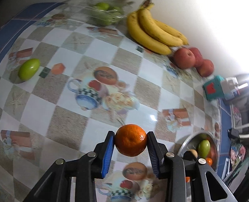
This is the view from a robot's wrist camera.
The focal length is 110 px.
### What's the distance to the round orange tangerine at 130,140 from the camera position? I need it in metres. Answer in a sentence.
In camera coordinates, the round orange tangerine at 130,140 has a depth of 0.101 metres.

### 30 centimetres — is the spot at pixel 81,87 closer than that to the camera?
yes

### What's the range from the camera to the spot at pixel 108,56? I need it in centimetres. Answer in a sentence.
The camera sees the spot at pixel 108,56 at a depth of 23.7 centimetres.

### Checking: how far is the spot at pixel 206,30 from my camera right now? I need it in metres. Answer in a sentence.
Along the camera's viewing axis, the spot at pixel 206,30 is 0.264 metres out.

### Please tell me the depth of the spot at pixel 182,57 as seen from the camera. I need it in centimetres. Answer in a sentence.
The estimated depth of the spot at pixel 182,57 from the camera is 28.0 centimetres.

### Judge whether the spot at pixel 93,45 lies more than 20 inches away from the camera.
no

